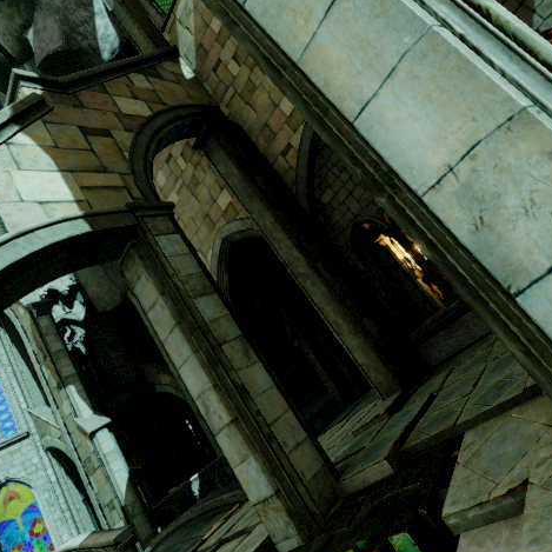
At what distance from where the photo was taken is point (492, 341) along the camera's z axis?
5620mm

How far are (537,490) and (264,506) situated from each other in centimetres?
332

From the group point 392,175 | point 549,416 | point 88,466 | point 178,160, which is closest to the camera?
point 392,175

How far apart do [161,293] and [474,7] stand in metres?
4.72

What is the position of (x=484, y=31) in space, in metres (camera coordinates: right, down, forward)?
(0.75, -0.89, 1.23)

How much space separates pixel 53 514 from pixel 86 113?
2008 cm

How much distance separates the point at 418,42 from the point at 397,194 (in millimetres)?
580

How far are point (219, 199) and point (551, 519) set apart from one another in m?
9.34

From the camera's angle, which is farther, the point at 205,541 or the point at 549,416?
the point at 205,541

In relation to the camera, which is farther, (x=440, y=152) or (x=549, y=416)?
(x=549, y=416)

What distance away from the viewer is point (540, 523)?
6.04ft

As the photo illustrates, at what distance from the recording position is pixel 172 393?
75.9ft

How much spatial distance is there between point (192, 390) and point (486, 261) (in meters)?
4.51

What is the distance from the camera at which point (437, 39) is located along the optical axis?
121 cm

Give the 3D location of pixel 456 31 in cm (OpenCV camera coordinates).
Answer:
(64, -87, 122)

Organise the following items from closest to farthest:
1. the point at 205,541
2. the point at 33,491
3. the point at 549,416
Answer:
the point at 549,416, the point at 205,541, the point at 33,491

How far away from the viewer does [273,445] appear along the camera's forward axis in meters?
4.59

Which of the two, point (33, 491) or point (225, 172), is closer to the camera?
point (225, 172)

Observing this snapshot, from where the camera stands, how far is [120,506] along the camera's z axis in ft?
51.1

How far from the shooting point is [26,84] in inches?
236

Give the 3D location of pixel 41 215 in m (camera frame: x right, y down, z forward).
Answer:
(-2.82, -0.76, 4.76)

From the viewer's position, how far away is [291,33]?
157cm

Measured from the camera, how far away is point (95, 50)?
10.6 m
